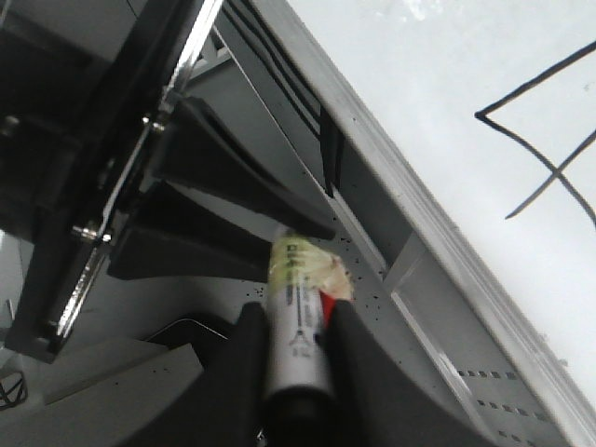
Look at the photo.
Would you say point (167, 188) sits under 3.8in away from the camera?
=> no
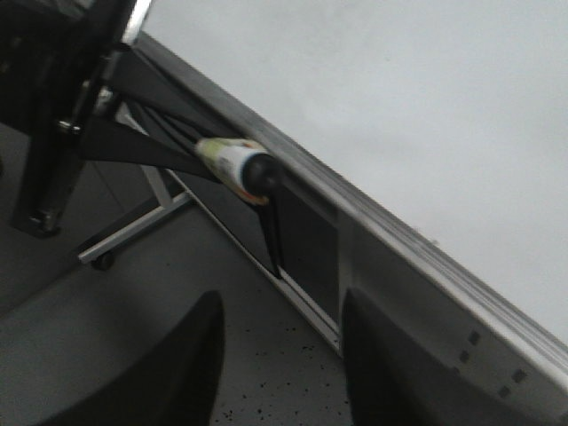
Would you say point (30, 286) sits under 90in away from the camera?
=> yes
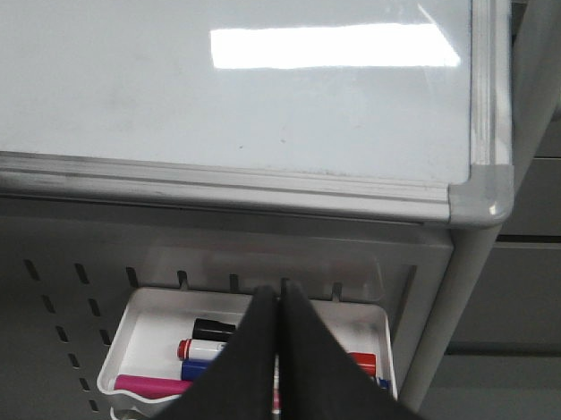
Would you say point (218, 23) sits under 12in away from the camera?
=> yes
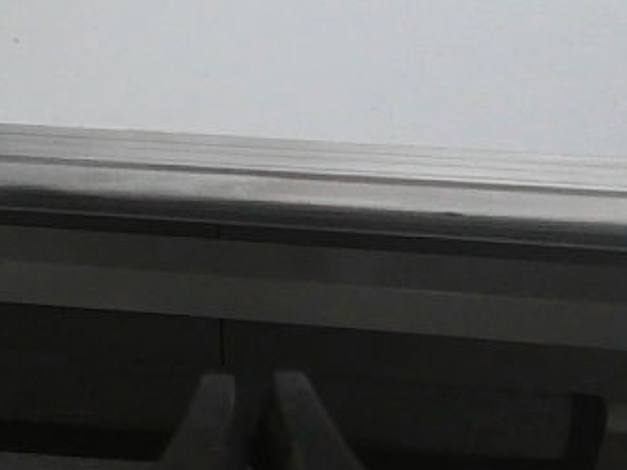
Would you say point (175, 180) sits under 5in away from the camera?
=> no
